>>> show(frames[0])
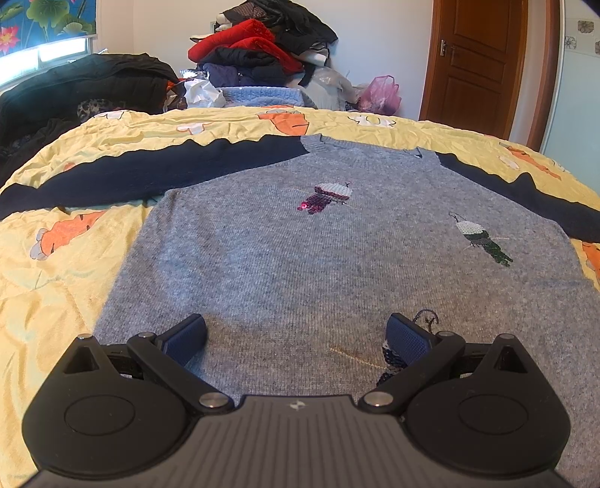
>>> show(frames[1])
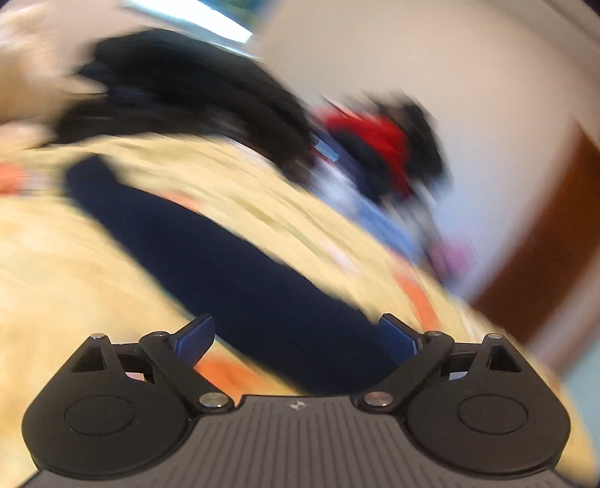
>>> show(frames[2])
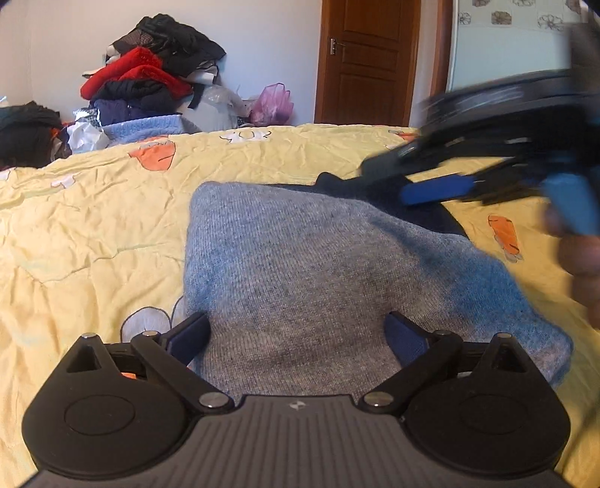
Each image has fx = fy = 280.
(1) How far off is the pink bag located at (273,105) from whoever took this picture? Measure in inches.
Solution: 70.4 in
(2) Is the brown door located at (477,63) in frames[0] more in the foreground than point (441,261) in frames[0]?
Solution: No
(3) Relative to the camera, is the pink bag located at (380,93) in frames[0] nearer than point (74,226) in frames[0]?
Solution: No
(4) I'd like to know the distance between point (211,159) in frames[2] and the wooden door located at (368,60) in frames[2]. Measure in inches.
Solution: 88.0 in
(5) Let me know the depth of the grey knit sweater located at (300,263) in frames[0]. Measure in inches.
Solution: 7.2 in
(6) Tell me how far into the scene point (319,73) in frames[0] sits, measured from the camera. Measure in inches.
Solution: 61.8 in
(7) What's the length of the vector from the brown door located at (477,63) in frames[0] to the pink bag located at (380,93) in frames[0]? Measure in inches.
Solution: 38.9 in
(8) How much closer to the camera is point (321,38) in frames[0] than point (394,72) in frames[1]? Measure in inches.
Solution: 12.7 in
